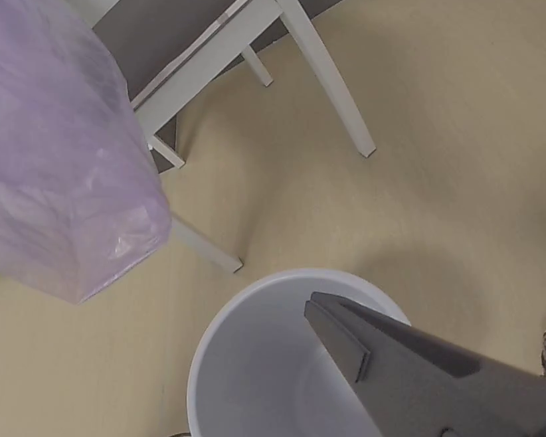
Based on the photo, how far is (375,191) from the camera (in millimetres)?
634

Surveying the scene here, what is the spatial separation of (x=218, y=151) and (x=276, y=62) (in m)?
0.303

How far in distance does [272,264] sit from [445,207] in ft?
1.012

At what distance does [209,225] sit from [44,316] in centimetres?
61.4

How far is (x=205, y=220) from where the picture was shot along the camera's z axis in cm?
78.9

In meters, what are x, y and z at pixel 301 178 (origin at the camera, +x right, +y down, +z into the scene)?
(0.058, -0.078, 0.720)

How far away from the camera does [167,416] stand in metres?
0.610

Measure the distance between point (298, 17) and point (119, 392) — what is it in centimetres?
77.1

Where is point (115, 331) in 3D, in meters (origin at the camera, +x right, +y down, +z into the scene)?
(-0.346, 0.280, 0.758)

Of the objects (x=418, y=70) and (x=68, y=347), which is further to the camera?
(x=68, y=347)

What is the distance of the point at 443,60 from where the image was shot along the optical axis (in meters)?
0.660

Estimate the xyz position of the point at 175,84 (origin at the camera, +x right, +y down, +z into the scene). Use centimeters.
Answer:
(-11.2, -16.0, 38.2)

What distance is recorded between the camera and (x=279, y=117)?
2.688ft

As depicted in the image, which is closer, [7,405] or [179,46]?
[179,46]

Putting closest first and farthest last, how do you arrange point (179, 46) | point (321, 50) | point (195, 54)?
point (179, 46) < point (195, 54) < point (321, 50)

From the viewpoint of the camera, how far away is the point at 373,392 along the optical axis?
89 mm

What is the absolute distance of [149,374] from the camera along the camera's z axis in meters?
0.669

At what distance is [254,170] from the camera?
789 mm

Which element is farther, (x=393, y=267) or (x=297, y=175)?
(x=297, y=175)

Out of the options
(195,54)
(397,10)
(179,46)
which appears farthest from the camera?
(397,10)

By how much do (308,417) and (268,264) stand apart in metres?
0.272

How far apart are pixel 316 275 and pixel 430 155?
37.5cm

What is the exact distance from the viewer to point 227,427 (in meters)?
0.371
